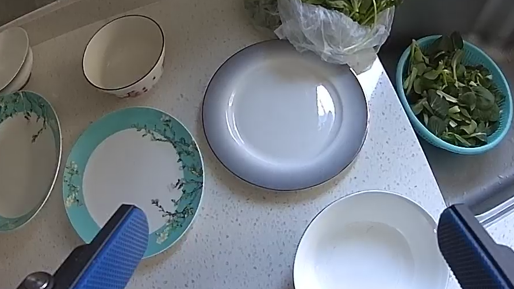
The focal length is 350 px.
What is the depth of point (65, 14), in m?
0.455
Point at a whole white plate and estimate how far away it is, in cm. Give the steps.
Location: (282, 113)
Edge pixels: (207, 88), (360, 149)
Span in the image = sqrt((360 - 207)**2 + (149 - 88)**2) = 165 px
Actual span ~ 20.4 cm
Depth = focal length * actual span / span in the image = 350 * 20.4 / 165 = 43.3 cm
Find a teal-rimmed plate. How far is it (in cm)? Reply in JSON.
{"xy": [10, 168], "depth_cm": 38.3}
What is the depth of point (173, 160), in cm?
40.2
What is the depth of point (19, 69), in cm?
40.3
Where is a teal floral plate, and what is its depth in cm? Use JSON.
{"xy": [138, 158], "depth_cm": 40.1}
